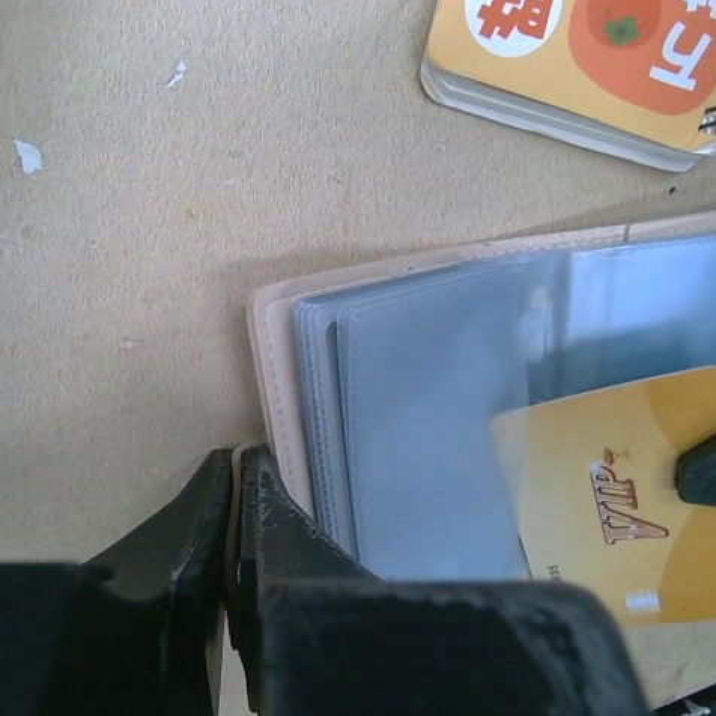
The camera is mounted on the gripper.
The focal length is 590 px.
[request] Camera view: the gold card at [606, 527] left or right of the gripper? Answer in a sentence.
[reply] To line up with the gold card at [606, 527], the gripper must shift right.
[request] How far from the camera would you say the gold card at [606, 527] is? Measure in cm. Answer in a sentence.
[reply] The camera's distance to the gold card at [606, 527] comes out to 15.8 cm.
